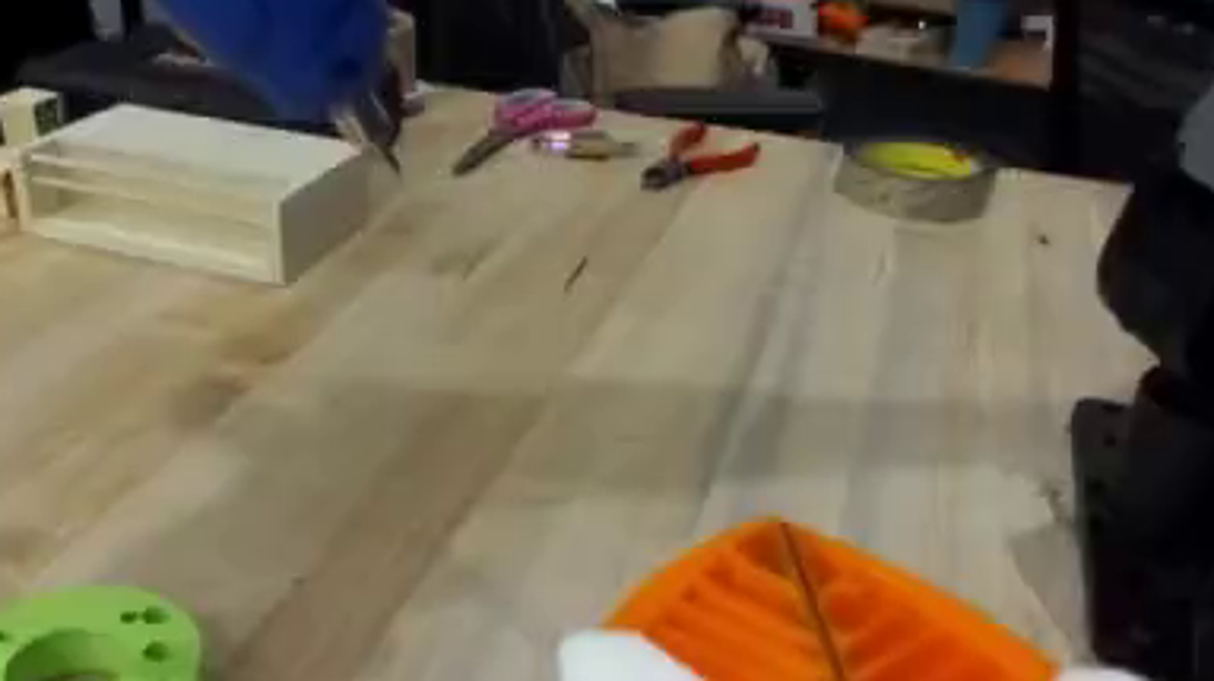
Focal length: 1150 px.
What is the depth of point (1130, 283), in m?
0.427
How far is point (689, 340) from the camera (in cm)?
62.4
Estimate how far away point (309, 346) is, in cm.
60.4
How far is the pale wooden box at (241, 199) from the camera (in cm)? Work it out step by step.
Real span ≈ 21.0 cm
Edges: (21, 156), (363, 224)
Span in pixels = √((363 − 21)² + (224 − 156)²) = 349 px
Distance from the camera = focal length × real span ÷ span in pixels = 1150 × 21.0 ÷ 349 = 69.2 cm
